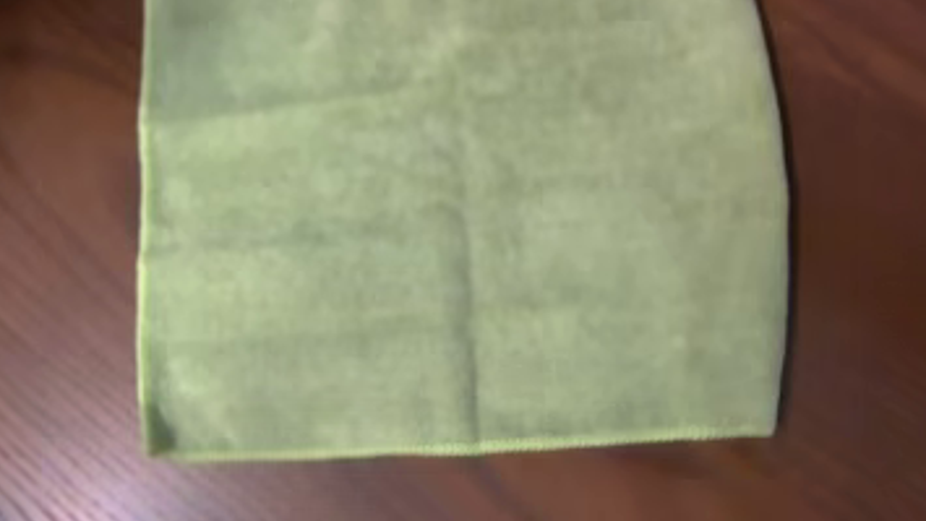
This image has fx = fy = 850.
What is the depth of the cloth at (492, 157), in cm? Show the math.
Real span ≈ 28.9 cm
Endpoints: (142, 157), (781, 157)
Apparent span = 781 - 142 = 639 px
Distance from the camera = focal length · real span / apparent span = 850 · 28.9 / 639 = 38.4 cm
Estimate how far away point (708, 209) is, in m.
0.364
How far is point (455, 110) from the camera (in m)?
0.390
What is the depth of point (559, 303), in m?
0.365
